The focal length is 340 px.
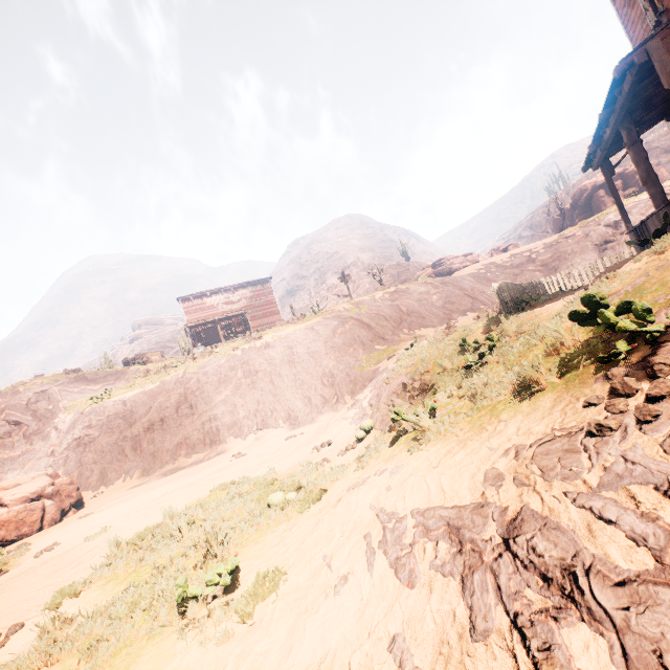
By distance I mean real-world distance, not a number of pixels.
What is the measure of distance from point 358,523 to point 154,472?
1556 cm

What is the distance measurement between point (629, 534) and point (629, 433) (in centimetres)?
77

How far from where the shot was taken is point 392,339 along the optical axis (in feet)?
67.5

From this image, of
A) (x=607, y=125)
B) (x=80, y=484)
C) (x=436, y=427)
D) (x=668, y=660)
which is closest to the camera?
(x=668, y=660)

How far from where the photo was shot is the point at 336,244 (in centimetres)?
7162

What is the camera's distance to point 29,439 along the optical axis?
63.4 feet

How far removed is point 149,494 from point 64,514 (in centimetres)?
396

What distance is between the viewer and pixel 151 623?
12.8ft

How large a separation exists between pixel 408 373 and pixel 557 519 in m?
6.62

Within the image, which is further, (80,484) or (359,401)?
(80,484)

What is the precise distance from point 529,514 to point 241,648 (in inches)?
113

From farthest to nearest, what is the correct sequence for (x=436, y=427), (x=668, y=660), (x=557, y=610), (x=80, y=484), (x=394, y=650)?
(x=80, y=484) > (x=436, y=427) > (x=394, y=650) > (x=557, y=610) > (x=668, y=660)

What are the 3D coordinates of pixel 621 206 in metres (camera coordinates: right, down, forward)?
(9.68, -4.34, 11.33)

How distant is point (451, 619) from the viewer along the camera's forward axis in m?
2.26

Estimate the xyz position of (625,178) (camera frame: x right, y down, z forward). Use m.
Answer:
(28.56, -15.39, 32.94)

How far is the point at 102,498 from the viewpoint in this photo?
14305 mm

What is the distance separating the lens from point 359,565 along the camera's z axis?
3.19m

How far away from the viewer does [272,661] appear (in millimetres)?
2820

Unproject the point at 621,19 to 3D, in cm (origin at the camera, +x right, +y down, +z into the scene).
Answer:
(923, -1017, 1080)

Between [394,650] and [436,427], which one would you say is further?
[436,427]

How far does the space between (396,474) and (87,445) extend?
20104 mm

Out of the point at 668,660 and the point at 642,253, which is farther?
the point at 642,253

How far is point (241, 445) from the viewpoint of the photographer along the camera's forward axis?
15.8 m
